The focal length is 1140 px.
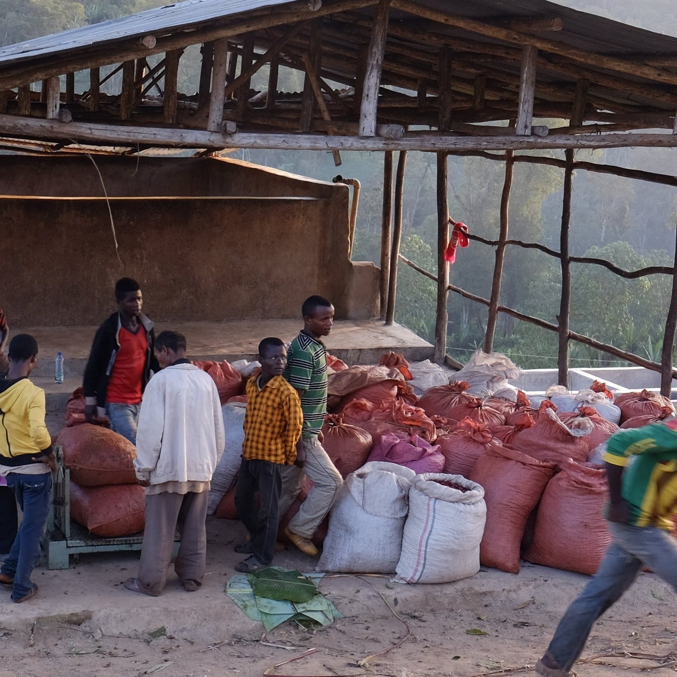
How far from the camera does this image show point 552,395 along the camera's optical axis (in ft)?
27.4

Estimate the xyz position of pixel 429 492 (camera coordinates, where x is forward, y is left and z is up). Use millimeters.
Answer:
(6201, -495, -843)

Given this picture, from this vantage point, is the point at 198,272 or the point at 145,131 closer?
the point at 145,131

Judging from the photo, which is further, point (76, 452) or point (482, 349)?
point (482, 349)

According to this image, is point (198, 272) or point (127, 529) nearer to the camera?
point (127, 529)

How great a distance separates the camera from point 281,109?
10287mm

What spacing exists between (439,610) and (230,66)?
5919mm

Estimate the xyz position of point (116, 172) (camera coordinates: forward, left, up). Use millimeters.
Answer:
(11524, 2235, 1676)

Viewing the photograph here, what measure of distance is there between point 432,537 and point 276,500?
87 cm

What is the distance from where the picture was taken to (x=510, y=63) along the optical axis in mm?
8781

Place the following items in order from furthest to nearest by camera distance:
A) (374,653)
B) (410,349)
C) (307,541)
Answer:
1. (410,349)
2. (307,541)
3. (374,653)

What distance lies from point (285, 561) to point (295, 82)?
108ft

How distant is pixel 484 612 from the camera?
20.0ft

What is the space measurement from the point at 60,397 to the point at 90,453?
1.59 m

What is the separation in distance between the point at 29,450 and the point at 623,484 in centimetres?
285

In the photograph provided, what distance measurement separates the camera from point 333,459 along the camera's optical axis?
6.70 metres

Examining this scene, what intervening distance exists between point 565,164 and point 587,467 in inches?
167

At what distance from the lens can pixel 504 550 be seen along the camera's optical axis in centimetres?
643

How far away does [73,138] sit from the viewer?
700 cm

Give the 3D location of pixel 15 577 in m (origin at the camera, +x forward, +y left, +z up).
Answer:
(5.76, 1.65, -1.22)

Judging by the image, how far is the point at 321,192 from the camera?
11.1 metres

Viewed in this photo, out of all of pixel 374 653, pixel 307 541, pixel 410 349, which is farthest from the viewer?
pixel 410 349

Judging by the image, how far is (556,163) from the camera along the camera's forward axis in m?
9.88
